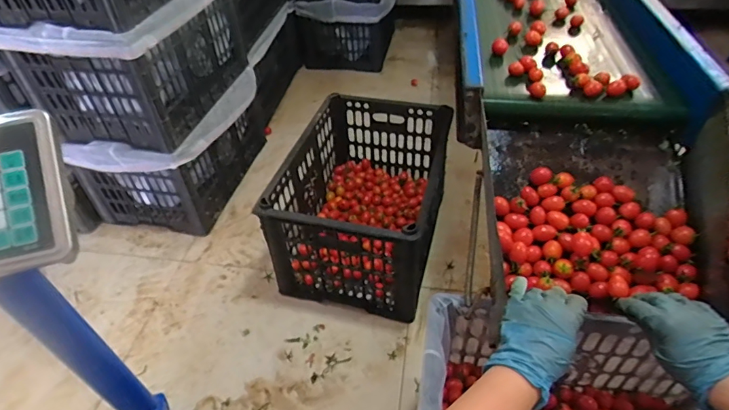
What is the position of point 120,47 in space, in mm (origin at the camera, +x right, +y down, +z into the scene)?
(-469, -302, 852)

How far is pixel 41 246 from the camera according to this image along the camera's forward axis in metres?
0.41

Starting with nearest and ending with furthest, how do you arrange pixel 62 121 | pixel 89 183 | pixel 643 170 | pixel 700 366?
pixel 700 366, pixel 643 170, pixel 62 121, pixel 89 183

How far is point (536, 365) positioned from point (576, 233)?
24.6 cm

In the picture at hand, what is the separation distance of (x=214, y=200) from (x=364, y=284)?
0.54 metres

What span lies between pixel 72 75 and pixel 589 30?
1.07 metres

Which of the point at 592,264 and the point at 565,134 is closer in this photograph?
the point at 592,264

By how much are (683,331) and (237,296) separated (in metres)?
0.88

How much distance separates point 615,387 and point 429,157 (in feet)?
2.25

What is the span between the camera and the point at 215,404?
0.88 m

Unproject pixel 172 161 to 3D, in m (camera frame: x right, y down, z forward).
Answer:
(-0.452, -0.103, 1.044)

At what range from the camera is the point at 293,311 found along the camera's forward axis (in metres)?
1.02

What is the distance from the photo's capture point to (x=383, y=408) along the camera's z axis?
875 millimetres

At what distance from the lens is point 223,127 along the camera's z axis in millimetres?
1236

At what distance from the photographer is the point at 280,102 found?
1.71 m

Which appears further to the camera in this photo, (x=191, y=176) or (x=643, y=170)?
(x=191, y=176)

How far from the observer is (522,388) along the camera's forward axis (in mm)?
428

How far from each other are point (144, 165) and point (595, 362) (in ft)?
3.37

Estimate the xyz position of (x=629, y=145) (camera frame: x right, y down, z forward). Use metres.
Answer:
(0.417, -0.093, 0.698)

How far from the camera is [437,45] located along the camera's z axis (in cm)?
202.2

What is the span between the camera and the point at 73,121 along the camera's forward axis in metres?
1.03

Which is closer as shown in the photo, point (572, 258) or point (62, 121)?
point (572, 258)

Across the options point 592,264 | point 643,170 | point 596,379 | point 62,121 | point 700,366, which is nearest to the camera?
point 700,366
